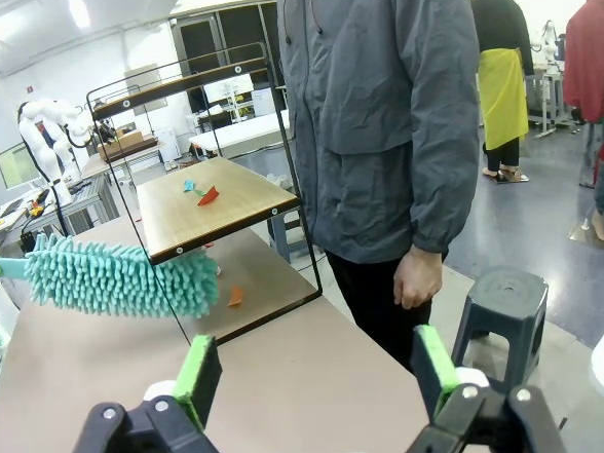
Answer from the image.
Hey, which is nearer the camera, the spot at pixel (175, 36) or the spot at pixel (595, 287)? Reply in plain English.
The spot at pixel (595, 287) is nearer the lens.
Estimate how far from the lens the spot at pixel (569, 257) is. Reply in plain English.
Around 1.63 m.
Say the depth of the spot at pixel (50, 74). Reply in plain English.
Looks like 4.52 m.
For this image, determine the depth of the spot at pixel (571, 201). Reply in plain English.
It's 2.11 m away.
